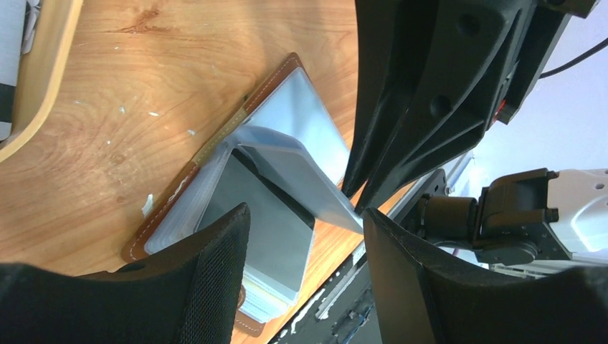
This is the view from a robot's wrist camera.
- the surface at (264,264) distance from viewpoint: 17.9 centimetres.
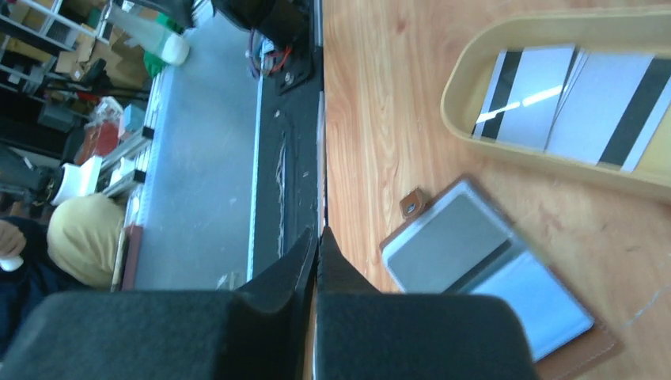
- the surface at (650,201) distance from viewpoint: 20.8 centimetres.
